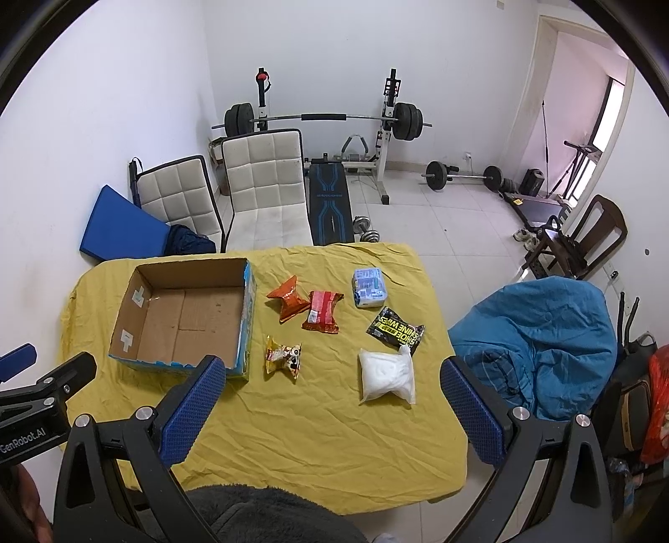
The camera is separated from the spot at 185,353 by 50.9cm.
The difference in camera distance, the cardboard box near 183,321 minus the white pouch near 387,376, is 9.6cm.
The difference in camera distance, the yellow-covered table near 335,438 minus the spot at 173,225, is -62.2cm.
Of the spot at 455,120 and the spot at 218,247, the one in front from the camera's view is the spot at 218,247.
